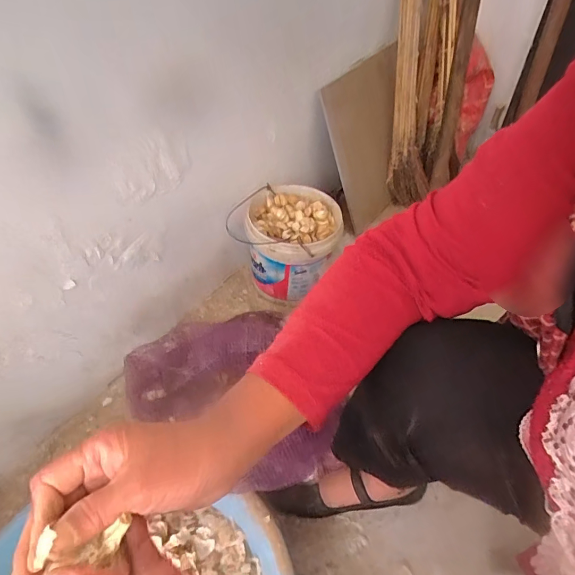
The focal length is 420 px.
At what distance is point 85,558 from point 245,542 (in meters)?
0.413

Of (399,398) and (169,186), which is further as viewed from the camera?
(169,186)

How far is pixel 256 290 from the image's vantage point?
1.017m

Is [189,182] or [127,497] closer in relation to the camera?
[127,497]

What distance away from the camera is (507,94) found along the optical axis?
124.2 centimetres

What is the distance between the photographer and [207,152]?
78.1 centimetres

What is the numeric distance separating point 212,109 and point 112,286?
0.344 m

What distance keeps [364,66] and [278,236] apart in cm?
55.1

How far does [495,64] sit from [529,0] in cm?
16.5

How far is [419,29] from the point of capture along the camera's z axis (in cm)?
104.3

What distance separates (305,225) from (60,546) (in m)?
0.718

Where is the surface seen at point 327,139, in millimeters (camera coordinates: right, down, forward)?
(108, -397, 1124)

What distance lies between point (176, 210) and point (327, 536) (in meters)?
0.630

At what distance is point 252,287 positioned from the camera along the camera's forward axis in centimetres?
102.5

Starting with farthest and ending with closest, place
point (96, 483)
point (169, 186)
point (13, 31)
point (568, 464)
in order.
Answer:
1. point (169, 186)
2. point (13, 31)
3. point (96, 483)
4. point (568, 464)

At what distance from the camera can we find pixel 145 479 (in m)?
0.253

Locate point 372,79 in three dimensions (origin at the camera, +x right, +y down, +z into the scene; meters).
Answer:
(0.226, -0.550, 1.110)

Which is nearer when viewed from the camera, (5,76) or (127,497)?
(127,497)

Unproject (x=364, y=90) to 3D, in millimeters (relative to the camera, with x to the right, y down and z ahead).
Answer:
(204, -519, 1104)

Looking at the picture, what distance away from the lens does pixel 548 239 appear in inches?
9.67

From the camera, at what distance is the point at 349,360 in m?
0.335

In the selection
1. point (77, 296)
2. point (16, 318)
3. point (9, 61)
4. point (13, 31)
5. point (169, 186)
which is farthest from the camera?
point (169, 186)

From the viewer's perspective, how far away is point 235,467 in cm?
28.1
